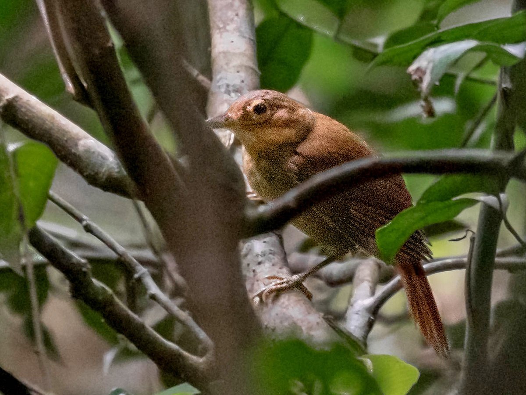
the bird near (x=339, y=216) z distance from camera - 464 mm.
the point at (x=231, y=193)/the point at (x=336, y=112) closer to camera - The point at (x=231, y=193).
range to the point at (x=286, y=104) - 480 mm.
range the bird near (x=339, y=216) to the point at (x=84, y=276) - 175 mm.
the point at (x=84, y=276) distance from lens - 318 mm.
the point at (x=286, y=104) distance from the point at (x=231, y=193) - 229 mm.
